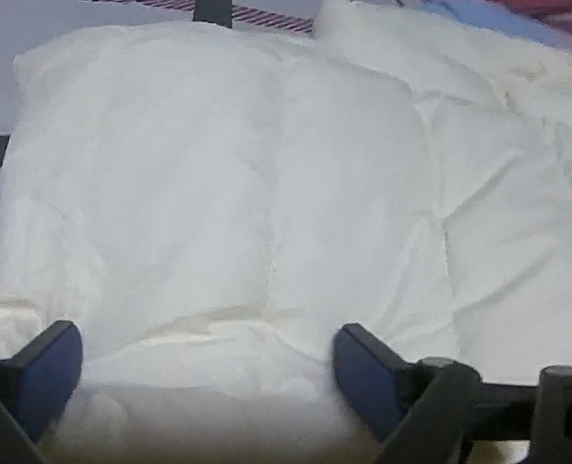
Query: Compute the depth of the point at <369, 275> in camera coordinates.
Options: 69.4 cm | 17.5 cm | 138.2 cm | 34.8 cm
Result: 17.5 cm
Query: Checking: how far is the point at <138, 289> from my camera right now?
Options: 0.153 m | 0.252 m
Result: 0.153 m
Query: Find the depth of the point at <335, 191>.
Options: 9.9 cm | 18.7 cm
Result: 18.7 cm
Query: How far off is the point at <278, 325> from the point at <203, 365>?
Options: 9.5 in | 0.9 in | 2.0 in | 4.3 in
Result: 0.9 in
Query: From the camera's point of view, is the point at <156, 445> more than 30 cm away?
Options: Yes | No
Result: No
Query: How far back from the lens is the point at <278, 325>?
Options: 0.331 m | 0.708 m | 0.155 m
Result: 0.155 m
